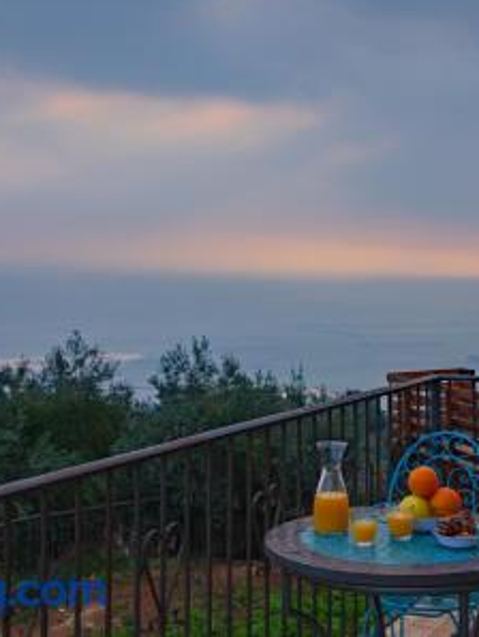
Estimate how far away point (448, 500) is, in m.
2.438
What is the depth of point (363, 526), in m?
2.254
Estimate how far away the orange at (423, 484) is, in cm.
250.6
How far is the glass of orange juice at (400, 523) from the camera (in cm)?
232.2
